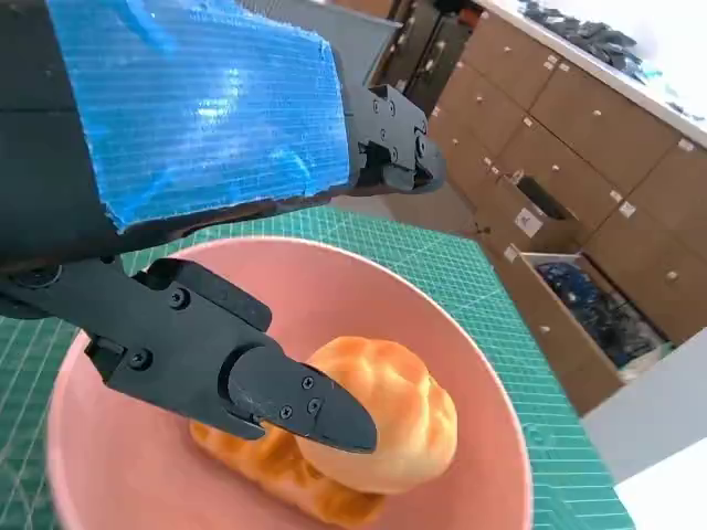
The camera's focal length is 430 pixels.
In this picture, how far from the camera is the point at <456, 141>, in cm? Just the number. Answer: 228.3
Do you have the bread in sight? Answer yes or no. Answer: yes
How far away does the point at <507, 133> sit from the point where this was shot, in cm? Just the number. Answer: 201.6
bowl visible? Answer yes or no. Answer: yes
